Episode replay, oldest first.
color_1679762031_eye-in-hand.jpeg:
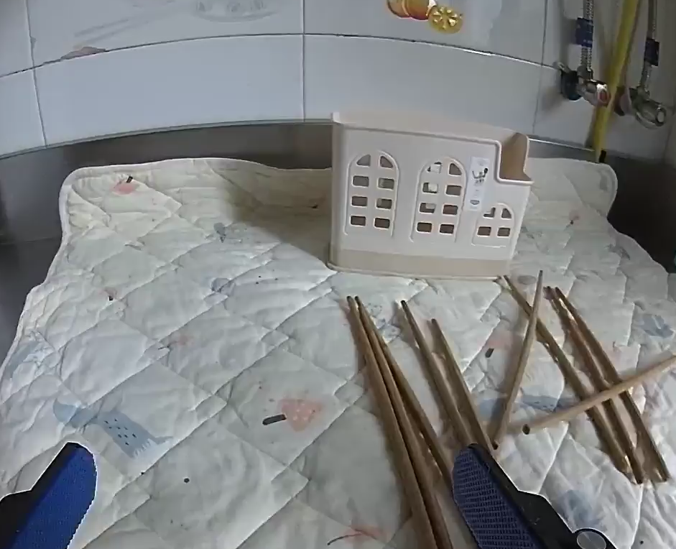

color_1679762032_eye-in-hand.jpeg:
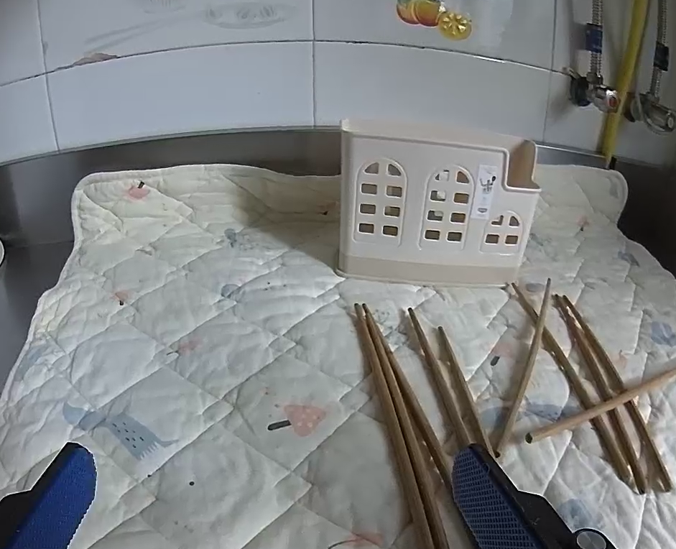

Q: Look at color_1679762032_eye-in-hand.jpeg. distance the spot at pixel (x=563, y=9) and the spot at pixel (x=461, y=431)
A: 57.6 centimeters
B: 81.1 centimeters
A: A
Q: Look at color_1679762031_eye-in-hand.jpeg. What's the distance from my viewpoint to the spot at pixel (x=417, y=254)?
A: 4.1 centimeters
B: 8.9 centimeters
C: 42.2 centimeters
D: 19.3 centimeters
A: C
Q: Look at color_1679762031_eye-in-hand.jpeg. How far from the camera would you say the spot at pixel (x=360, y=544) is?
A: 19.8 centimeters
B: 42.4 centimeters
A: A
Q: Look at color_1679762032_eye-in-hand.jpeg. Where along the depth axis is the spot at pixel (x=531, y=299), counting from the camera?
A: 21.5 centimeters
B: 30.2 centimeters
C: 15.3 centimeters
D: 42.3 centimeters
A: D
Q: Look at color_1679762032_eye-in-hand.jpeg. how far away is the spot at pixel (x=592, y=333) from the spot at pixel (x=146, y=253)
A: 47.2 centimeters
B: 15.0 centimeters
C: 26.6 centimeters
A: A
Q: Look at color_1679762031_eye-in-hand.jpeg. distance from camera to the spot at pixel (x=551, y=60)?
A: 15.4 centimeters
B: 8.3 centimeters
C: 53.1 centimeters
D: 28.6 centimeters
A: C
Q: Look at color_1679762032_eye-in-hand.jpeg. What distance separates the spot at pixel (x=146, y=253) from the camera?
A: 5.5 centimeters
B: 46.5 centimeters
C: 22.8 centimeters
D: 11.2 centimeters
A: B
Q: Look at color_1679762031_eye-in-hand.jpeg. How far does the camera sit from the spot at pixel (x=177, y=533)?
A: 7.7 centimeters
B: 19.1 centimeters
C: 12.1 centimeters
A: B
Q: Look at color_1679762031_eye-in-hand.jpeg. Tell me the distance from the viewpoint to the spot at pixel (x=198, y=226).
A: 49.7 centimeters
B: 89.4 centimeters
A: A
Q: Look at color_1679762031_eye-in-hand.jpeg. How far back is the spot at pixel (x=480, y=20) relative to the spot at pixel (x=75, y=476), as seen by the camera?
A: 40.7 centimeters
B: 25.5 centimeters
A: A
